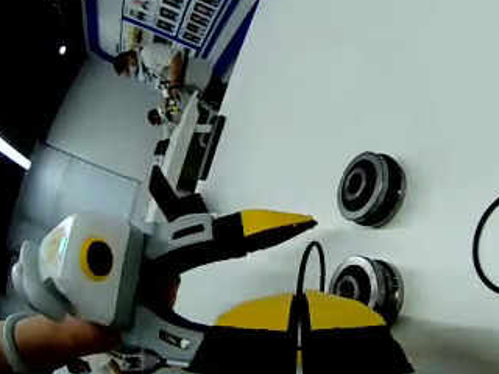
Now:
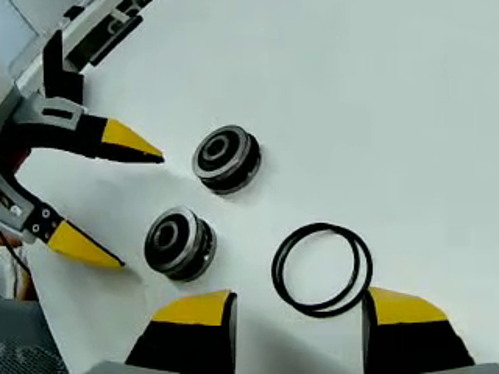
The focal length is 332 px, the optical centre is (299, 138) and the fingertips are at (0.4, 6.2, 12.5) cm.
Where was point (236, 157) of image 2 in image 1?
[379, 182]
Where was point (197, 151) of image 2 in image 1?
[339, 197]
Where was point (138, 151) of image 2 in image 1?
[286, 227]
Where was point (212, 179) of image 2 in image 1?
[367, 215]
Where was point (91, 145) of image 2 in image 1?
[237, 244]
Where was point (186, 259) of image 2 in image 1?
[377, 305]
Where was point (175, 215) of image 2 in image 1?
[348, 268]
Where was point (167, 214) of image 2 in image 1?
[339, 271]
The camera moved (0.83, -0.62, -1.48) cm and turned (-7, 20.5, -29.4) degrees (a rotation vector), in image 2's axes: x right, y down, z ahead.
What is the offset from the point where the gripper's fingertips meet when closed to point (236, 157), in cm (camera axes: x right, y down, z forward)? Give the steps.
Same point in image 1: (379, 182)
Lens distortion: too large to triangulate
Depth ≈ 19.0 cm
Right of the camera = (x - centre x) · depth / focal length = (236 - 299) · 19.0 / 332 = -3.6 cm
Down from the camera = (y - centre y) · depth / focal length = (157 - 138) · 19.0 / 332 = 1.1 cm
Offset = (right, down, depth) - fingertips = (-3.6, 1.1, 19.0) - (0.4, 6.2, 12.5) = (-4.0, -5.1, 6.5) cm
Between the fingers? no
